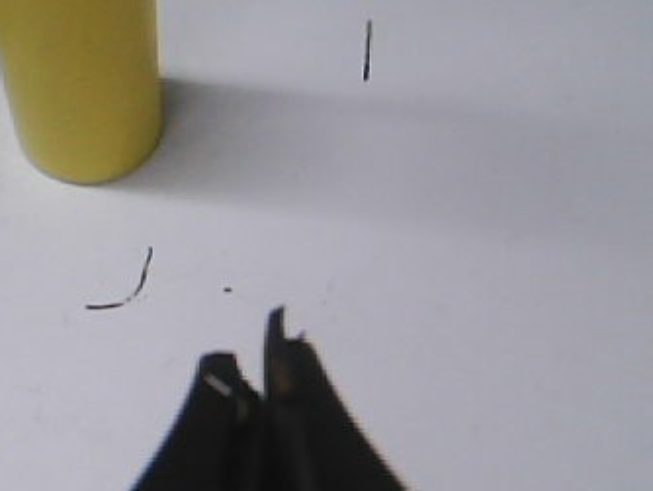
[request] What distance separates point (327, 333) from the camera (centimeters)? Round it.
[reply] 38 cm
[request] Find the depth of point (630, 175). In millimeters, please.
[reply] 440 mm
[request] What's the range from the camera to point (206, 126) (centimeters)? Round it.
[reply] 43 cm
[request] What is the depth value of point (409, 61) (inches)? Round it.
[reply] 18 in
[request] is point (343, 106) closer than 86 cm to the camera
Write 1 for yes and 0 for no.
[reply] 1
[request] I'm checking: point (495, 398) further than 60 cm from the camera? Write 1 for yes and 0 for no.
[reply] 0
